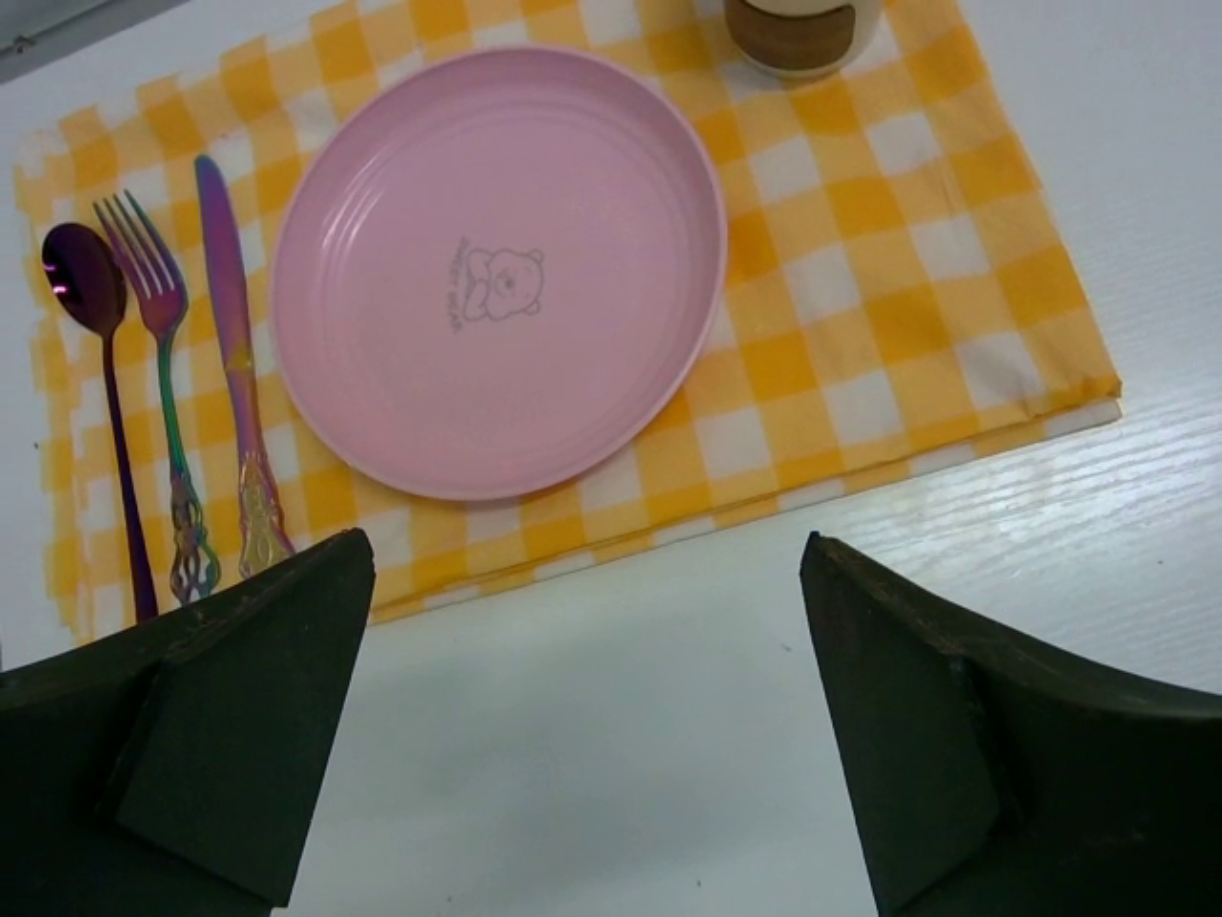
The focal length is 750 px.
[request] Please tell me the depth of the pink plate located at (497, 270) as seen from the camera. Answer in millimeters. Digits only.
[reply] 331
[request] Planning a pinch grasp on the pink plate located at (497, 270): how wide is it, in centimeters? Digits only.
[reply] 19.9
